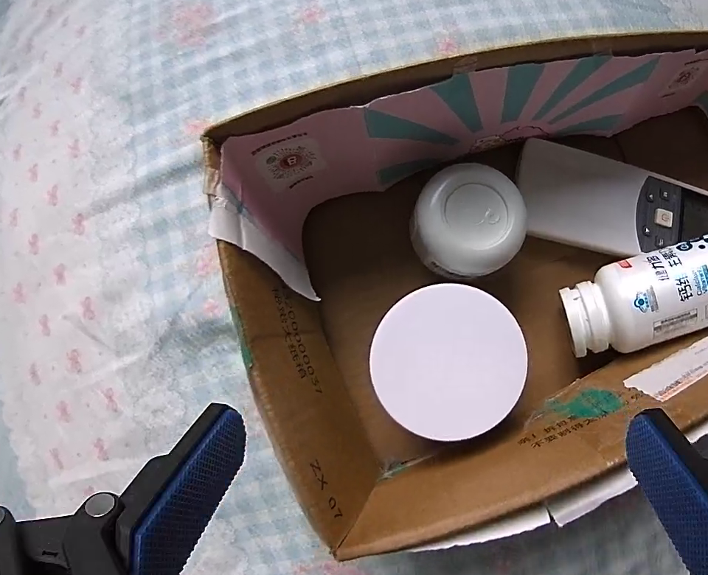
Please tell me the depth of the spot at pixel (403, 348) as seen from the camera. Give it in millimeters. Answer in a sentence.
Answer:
From the lens, the spot at pixel (403, 348) is about 194 millimeters away.
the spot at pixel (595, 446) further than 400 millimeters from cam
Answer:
no
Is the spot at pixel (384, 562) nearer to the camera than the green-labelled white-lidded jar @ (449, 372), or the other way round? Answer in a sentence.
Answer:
From the camera's viewpoint, the closer of the green-labelled white-lidded jar @ (449, 372) and the spot at pixel (384, 562) is the green-labelled white-lidded jar @ (449, 372).
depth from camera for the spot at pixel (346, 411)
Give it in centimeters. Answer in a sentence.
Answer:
From where the picture was taken, the spot at pixel (346, 411) is about 22.8 centimeters away.
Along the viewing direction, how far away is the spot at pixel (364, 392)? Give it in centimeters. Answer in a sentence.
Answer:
The range from the camera to the spot at pixel (364, 392) is 24.5 centimeters.
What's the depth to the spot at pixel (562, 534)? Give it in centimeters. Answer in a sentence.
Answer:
The spot at pixel (562, 534) appears at a camera distance of 22.4 centimeters.
